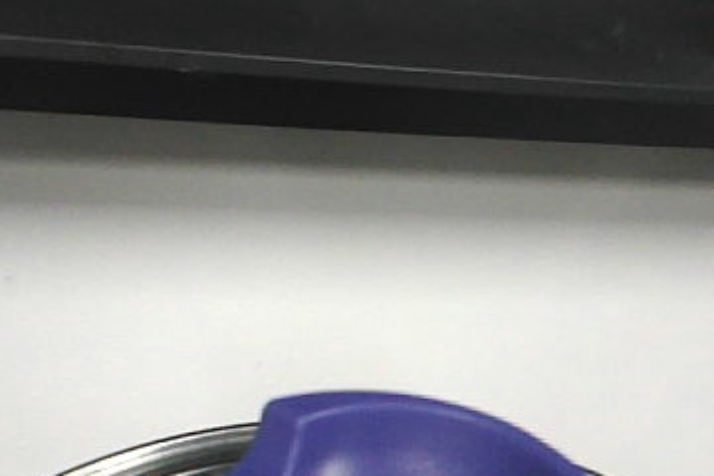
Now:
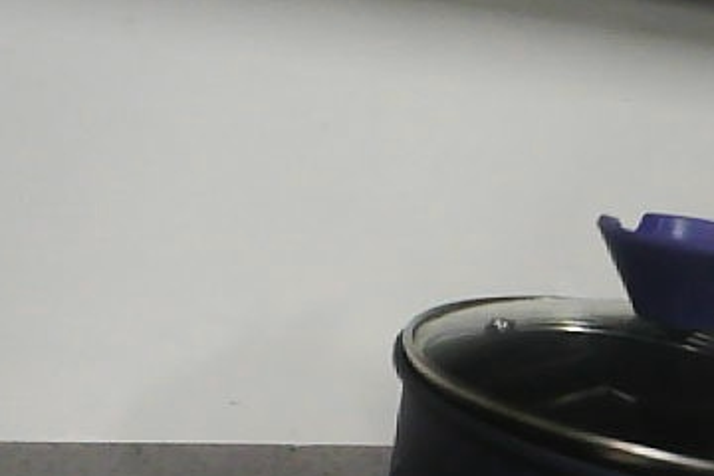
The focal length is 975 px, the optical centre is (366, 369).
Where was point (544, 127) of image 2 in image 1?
[526, 339]
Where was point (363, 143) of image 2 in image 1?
[311, 382]
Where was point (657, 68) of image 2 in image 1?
[657, 260]
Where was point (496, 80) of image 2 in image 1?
[467, 294]
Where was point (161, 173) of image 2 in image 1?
[65, 445]
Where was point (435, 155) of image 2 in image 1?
[398, 384]
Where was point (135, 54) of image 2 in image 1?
[21, 320]
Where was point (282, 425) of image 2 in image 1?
out of view
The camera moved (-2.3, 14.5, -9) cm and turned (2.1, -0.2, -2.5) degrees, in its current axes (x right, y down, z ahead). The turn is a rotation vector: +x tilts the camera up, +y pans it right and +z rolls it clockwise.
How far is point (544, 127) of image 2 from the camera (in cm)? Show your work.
In image 1: (526, 339)
Lens distortion: small
Without the rotation = (526, 339) rotated by (-2.1, 0.2, 2.5) degrees = (530, 382)
Disparity in y = 382 - 127 = 255 px
Pixels from centre = 382 - 369 = 13 px
Depth = (focal length * move down - pixels from centre * move ahead) / disparity = (975 * 14.5 - 13 * (-9)) / 255 = (14137.5 - (-117)) / 255 = 14254.5 / 255 = 55.9 cm
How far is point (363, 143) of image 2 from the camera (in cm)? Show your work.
In image 1: (311, 382)
Lens distortion: small
Without the rotation = (311, 382) rotated by (-2.1, 0.2, 2.5) degrees = (313, 415)
Disparity in y = 415 - 143 = 272 px
Pixels from centre = 415 - 369 = 46 px
Depth = (focal length * move down - pixels from centre * move ahead) / disparity = (975 * 14.5 - 46 * (-9)) / 272 = (14137.5 - (-414)) / 272 = 14551.5 / 272 = 53.5 cm
